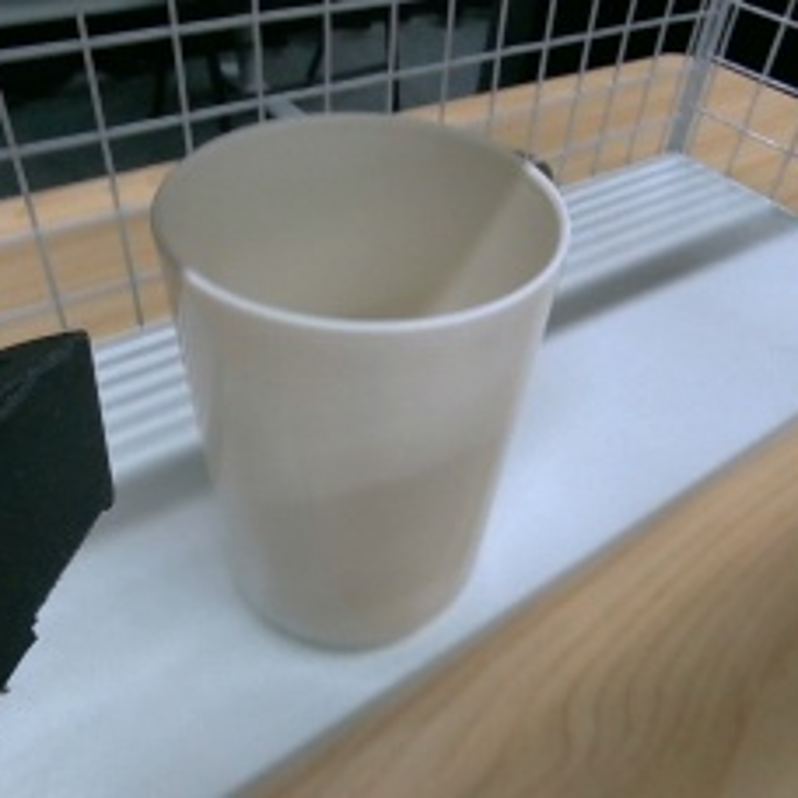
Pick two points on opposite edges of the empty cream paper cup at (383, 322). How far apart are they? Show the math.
Physical size ≈ 11.2 cm
Edge pixels: (335, 112), (448, 604)
Size in pixels = √((448 − 335)² + (604 − 112)²) = 505 px
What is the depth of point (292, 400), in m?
0.119
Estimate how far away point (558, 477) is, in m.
0.222
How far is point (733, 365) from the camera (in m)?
0.269
